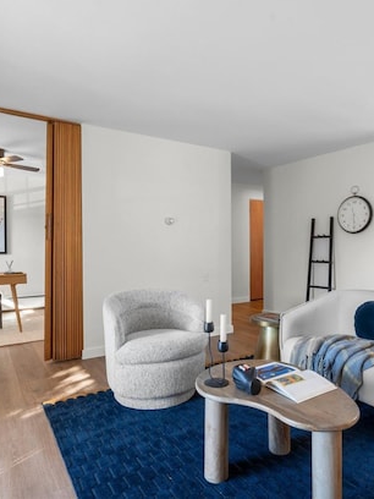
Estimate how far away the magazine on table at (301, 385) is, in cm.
178.9
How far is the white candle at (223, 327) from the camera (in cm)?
179.7
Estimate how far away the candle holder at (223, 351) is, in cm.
181.5
